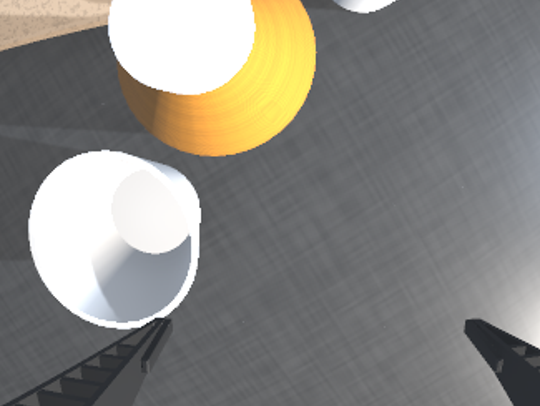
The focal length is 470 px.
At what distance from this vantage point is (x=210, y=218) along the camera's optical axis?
0.275m

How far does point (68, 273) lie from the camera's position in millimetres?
217

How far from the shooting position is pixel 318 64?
258 millimetres

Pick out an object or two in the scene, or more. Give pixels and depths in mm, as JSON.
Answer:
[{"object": "bottle", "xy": [200, 40], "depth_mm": 88}]

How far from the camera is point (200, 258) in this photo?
0.916 feet

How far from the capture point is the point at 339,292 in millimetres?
281

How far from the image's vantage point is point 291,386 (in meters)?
0.294

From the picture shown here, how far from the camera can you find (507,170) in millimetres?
267

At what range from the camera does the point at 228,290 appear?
282 mm

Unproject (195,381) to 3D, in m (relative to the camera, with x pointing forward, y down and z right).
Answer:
(0.295, 0.119, -0.049)
